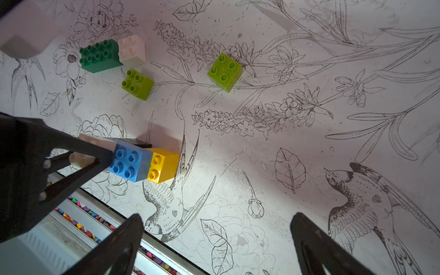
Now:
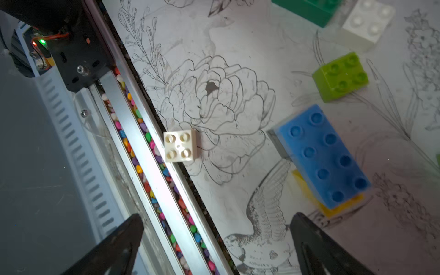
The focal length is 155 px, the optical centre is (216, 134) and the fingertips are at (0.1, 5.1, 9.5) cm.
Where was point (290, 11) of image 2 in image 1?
[103, 70]
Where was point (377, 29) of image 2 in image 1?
[133, 50]
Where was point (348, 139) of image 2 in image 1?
[168, 109]
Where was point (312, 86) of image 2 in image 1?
[134, 97]
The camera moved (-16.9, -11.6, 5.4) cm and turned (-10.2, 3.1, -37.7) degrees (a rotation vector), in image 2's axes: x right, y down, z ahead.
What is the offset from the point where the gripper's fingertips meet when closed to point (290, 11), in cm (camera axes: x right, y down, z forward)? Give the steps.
Match in image 1: (103, 70)
Lens distortion: small
With the camera's turn undone = (103, 70) rotated by (10.2, -3.1, 37.7) degrees = (158, -39)
Parallax in x = 158 - 290 = -132 px
Pixels from centre = 158 - 216 = -58 px
Depth = (focal length · move right - pixels from centre · move ahead) / parallax = (155 · (-16.9) - (-58) · 5.4) / (-132) = (-2619.5 - (-313.2)) / (-132) = -2306.3 / (-132) = 17.5 cm
Right of the camera ≈ 8.5 cm
Down from the camera ≈ -13.0 cm
Offset = (right, down, depth) - fingertips = (8.5, -13.0, 17.5) - (0.1, 5.1, 9.5) = (8.4, -18.1, 8.0) cm
Between the fingers? no
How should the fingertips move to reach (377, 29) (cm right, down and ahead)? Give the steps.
Match in image 1: (133, 50)
Lens distortion: small
With the camera's turn undone = (133, 50) rotated by (10.2, -3.1, 37.7) degrees = (200, -35)
Parallax in x = 200 - 377 = -177 px
Pixels from centre = 200 - 216 = -16 px
Depth = (focal length · move right - pixels from centre · move ahead) / parallax = (155 · (-16.9) - (-16) · 5.4) / (-177) = (-2619.5 - (-86.4)) / (-177) = -2533.1 / (-177) = 14.3 cm
Right of the camera ≈ 15.0 cm
Down from the camera ≈ -9.0 cm
Offset = (right, down, depth) - fingertips = (15.0, -9.0, 14.3) - (0.1, 5.1, 9.5) = (14.9, -14.1, 4.8) cm
Between the fingers? no
